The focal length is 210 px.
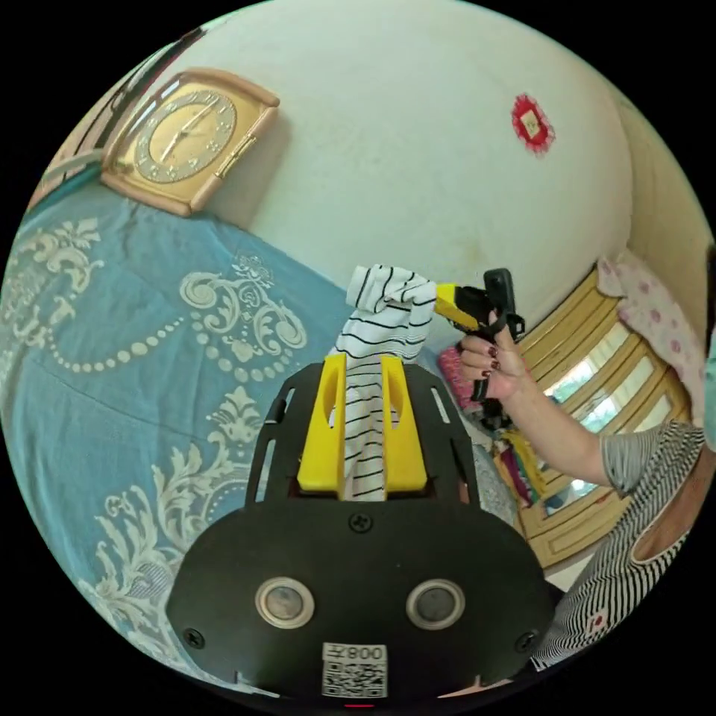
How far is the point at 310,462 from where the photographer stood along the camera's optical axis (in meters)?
0.068

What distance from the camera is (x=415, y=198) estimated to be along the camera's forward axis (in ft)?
1.877

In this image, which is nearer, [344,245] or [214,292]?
[214,292]

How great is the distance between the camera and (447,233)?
0.708 m

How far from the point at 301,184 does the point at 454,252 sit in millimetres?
665

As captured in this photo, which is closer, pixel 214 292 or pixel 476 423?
pixel 214 292

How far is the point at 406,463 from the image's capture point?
6.8 cm

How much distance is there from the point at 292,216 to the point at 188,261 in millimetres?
374

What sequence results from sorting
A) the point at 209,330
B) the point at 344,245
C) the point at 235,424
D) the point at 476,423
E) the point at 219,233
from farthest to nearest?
the point at 476,423, the point at 344,245, the point at 219,233, the point at 209,330, the point at 235,424

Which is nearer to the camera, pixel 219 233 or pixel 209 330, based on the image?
pixel 209 330

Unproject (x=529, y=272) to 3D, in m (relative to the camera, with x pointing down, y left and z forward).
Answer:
(-0.578, -1.050, 0.990)

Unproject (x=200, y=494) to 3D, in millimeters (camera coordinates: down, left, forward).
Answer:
(125, 155, 142)

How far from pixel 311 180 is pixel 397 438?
701 millimetres

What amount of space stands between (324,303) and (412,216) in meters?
0.456

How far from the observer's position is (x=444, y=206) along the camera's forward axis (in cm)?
61.4

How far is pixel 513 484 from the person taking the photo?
83.2cm

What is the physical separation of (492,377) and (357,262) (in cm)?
63.0

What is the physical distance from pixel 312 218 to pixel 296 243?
0.320ft

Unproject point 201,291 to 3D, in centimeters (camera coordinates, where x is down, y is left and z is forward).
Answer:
(-12.4, 27.2, 28.2)

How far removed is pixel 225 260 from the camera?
14.55 inches

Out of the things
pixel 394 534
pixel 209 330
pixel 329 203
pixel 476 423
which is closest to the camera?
pixel 394 534

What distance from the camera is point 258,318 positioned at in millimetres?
356

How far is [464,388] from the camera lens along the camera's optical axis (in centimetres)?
100.3
